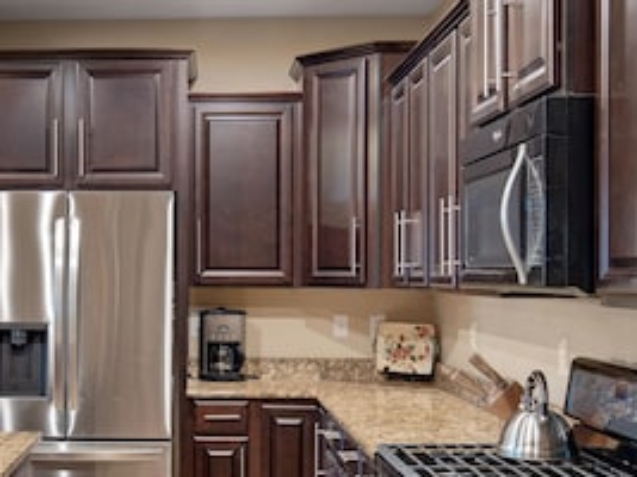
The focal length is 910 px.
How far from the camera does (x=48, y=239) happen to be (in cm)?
388

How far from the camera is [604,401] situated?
2.56 metres

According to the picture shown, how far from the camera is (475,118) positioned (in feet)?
9.00

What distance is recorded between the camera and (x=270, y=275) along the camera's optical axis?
4441mm

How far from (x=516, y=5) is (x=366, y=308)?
8.61 ft

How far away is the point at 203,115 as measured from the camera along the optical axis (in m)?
4.44

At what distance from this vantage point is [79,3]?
4451mm

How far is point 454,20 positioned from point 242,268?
175 cm

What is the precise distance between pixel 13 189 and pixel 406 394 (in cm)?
200

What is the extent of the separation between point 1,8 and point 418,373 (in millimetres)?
2787

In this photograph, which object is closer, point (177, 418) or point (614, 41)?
point (614, 41)

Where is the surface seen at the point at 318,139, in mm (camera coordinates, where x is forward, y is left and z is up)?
(4434, 14, 471)

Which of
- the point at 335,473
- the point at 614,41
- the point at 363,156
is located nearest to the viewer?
the point at 614,41

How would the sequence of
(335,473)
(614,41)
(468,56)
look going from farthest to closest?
(335,473) > (468,56) > (614,41)

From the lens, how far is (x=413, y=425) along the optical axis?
10.7 ft

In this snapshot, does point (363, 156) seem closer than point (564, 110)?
No

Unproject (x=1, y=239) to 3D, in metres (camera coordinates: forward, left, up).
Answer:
(3.84, 1.40, 0.00)

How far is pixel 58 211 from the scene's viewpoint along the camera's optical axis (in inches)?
153

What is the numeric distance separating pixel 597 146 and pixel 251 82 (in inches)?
118

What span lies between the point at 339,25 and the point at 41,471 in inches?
109

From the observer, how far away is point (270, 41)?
193 inches

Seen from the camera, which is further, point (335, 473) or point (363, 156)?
point (363, 156)

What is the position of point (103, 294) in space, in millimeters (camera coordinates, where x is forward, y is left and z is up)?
(3909, 947, -247)
